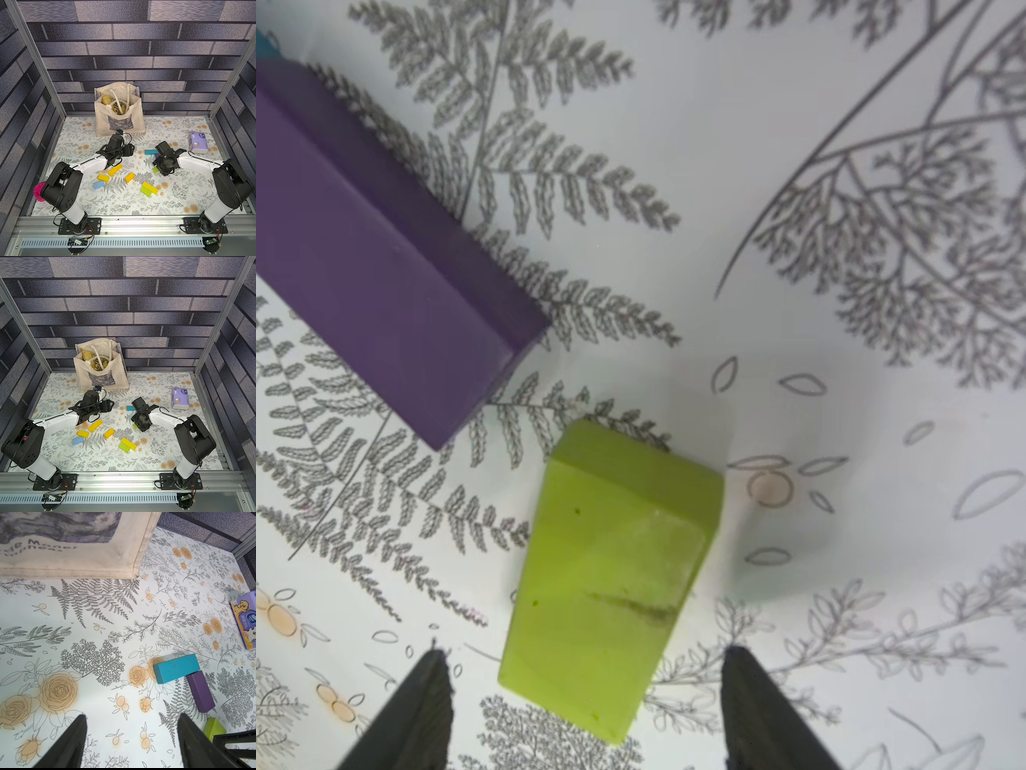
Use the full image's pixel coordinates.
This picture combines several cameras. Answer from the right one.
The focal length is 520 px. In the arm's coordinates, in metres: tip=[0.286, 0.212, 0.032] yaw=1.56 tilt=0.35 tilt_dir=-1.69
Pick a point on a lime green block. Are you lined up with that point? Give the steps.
Lime green block: pixel (612, 581)
Going straight down, the gripper lands at: (591, 649)
Offset right in the image ≈ 0.004 m
Offset up in the image ≈ 0.016 m
Image right, in the arm's axes = (cos(yaw), sin(yaw)) = (cos(1.56), sin(1.56)) = (0.011, 1.000)
Image up, in the arm's axes = (-sin(yaw), cos(yaw)) = (-1.000, 0.011)
Move = offset right × image right + offset up × image up = 0.004 × (0.011, 1.000) + 0.016 × (-1.000, 0.011) = (-0.016, 0.004) m
New position = tip + move = (0.286, 0.212) + (-0.016, 0.004) = (0.270, 0.216) m
Length of the move = √((-0.016)² + 0.004²) = 0.016 m
Lined up (within 0.02 m)? 0.016 < 0.02, so yes
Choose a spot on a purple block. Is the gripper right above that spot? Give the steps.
Purple block: pixel (360, 251)
Going straight down, the gripper lands at: (591, 649)
Offset right in the image ≈ -0.039 m
Offset up in the image ≈ 0.069 m
Image right, in the arm's axes = (cos(yaw), sin(yaw)) = (cos(1.56), sin(1.56)) = (0.011, 1.000)
Image up, in the arm's axes = (-sin(yaw), cos(yaw)) = (-1.000, 0.011)
Move = offset right × image right + offset up × image up = -0.039 × (0.011, 1.000) + 0.069 × (-1.000, 0.011) = (-0.069, -0.038) m
New position = tip + move = (0.286, 0.212) + (-0.069, -0.038) = (0.217, 0.174) m
Length of the move = √((-0.069)² + (-0.038)²) = 0.079 m
Lined up (within 0.02 m)? 0.079 ≥ 0.02, so no
